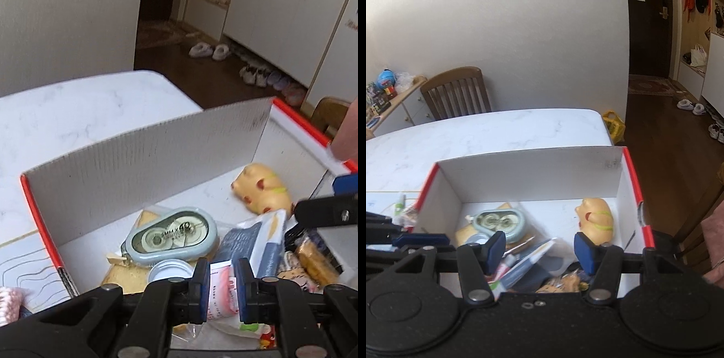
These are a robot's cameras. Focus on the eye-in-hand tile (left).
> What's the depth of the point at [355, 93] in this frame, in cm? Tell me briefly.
About 159.7 cm from the camera.
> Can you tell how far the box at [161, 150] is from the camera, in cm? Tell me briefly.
Estimated at 29.0 cm.
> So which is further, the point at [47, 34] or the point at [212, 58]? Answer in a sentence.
The point at [212, 58] is deeper.
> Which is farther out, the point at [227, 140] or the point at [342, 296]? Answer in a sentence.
The point at [227, 140] is the more distant one.
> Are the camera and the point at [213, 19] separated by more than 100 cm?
yes
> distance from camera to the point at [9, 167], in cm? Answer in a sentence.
It's roughly 35.5 cm from the lens.
